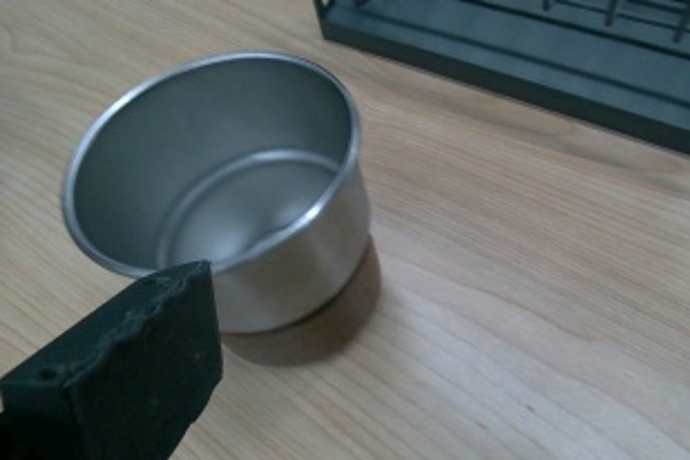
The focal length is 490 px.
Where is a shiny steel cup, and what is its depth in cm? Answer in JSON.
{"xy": [213, 173], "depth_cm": 17.2}
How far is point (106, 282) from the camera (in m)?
0.208
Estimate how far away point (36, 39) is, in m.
0.311
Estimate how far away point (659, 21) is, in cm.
22.3
